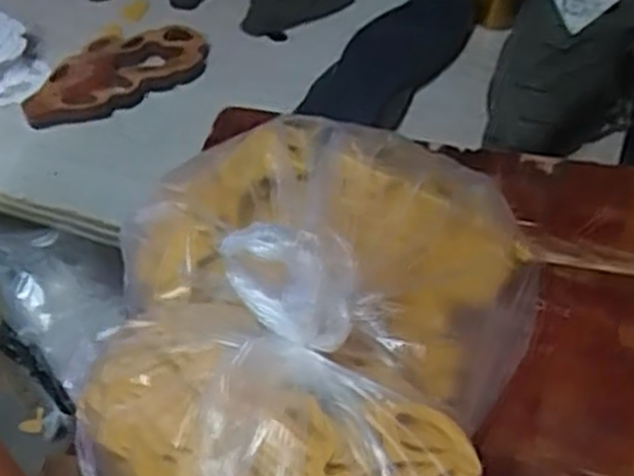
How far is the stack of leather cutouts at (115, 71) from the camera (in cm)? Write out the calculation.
Opposite edges: (22, 111), (203, 35)
Actual size ≈ 23.3 cm
Apparent size = √((203 − 22)² + (111 − 35)²) = 196 px
Focal length ≈ 790 px
Depth = focal length × actual size / apparent size = 790 × 23.3 / 196 = 93.9 cm
